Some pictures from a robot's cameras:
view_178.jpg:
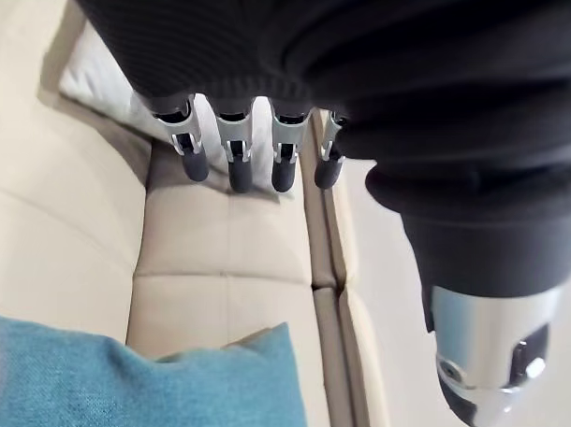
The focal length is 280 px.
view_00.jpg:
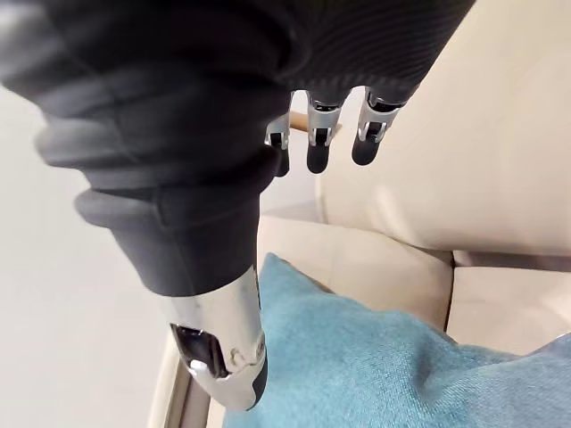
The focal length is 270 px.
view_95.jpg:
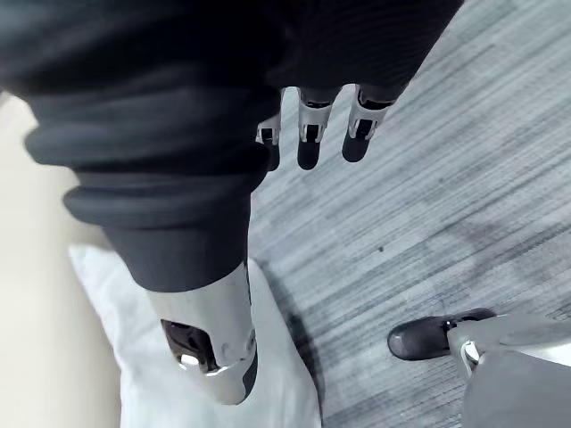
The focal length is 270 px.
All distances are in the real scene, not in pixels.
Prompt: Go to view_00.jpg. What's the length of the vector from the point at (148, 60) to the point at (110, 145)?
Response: 0.6 inches

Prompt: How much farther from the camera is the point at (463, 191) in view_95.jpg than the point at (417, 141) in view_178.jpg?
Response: 19.2 inches

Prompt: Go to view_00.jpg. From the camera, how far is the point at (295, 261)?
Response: 18.0 inches

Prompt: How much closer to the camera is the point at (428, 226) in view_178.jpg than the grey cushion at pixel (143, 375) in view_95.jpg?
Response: 10.7 inches

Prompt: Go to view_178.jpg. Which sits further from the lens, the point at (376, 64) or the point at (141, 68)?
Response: The point at (141, 68)

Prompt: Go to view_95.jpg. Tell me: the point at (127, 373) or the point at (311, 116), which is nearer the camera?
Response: The point at (311, 116)

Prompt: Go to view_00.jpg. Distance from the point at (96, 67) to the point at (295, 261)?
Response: 17.1 inches

